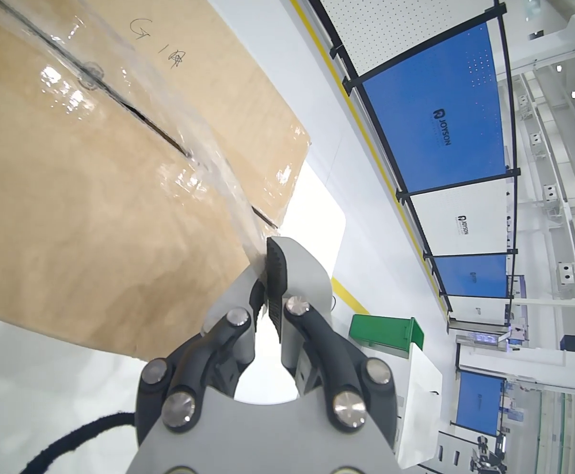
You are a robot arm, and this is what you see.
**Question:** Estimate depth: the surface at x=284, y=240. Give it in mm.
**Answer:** 115 mm

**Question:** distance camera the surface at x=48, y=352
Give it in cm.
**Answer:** 19.4 cm

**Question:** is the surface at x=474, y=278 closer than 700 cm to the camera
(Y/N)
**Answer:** Y

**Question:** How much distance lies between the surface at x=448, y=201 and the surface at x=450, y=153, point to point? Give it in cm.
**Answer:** 65.9 cm

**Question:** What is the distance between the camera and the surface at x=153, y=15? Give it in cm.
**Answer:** 13.5 cm

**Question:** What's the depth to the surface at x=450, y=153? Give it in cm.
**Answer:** 225.5 cm

